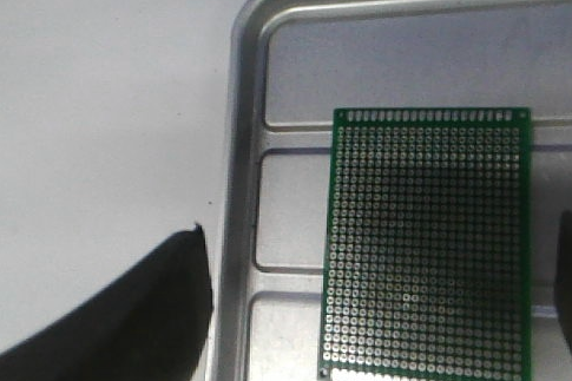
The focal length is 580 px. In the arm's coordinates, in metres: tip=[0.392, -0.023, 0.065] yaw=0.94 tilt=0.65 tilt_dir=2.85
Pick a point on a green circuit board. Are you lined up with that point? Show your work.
Green circuit board: pixel (426, 313)
Where the gripper would land if it went straight down: (434, 262)
Error right in the picture ≈ -0.004 m
Error up in the picture ≈ -0.014 m
Picture right, in the arm's axes = (cos(yaw), sin(yaw)) = (cos(0.94), sin(0.94)) = (0.590, 0.808)
Picture up, in the arm's axes = (-sin(yaw), cos(yaw)) = (-0.808, 0.590)
Move = error right × picture right + error up × picture up = -0.004 × (0.590, 0.808) + (-0.014) × (-0.808, 0.590) = (0.009, -0.011) m
Target = tip + move = (0.392, -0.023) + (0.009, -0.011) = (0.401, -0.034) m
Length of the move = √(0.009² + (-0.011)²) = 0.014 m
Lined up (within 0.02 m)? 0.014 < 0.02, so yes
